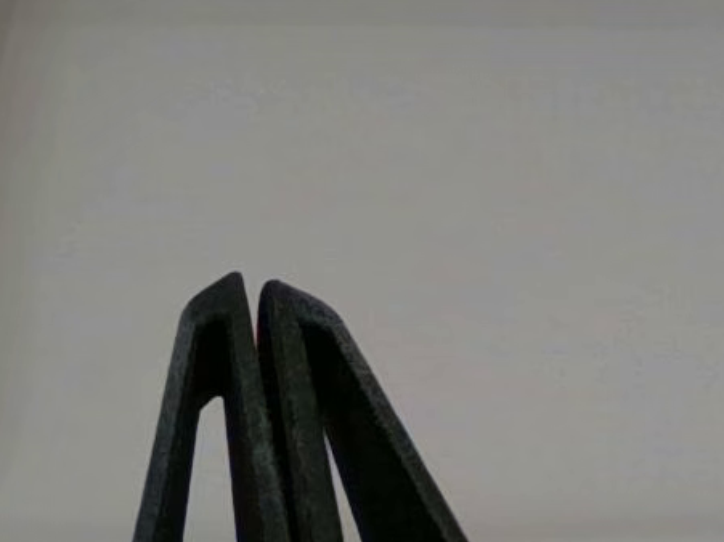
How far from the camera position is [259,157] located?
1.030 ft

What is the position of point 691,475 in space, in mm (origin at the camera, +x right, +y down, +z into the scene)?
(71, 45, 234)

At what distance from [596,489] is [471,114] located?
0.503 feet

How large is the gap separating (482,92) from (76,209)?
0.145 meters

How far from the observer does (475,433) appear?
236 mm

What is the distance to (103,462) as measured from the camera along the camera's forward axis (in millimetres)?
213

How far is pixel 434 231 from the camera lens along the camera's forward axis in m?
0.294

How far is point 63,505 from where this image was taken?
0.658ft

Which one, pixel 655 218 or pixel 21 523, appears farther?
pixel 655 218

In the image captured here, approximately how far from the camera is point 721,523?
0.223m

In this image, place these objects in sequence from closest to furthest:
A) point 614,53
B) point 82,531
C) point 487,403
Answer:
point 82,531, point 487,403, point 614,53

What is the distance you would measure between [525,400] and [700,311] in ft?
0.203

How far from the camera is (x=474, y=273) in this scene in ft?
0.924

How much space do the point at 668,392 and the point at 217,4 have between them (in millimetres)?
225

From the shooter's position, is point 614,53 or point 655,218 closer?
point 655,218

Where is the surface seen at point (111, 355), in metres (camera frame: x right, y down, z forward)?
(-0.060, 0.020, 0.240)

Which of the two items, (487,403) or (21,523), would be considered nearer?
(21,523)

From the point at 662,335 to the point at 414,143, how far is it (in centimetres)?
9.9

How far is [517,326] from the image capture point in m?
0.267

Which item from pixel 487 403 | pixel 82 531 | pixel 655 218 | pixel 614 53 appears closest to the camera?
pixel 82 531

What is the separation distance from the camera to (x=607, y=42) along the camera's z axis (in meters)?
0.391

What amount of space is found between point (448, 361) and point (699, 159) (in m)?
0.128

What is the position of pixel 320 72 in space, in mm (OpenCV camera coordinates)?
(-15, -67, 358)
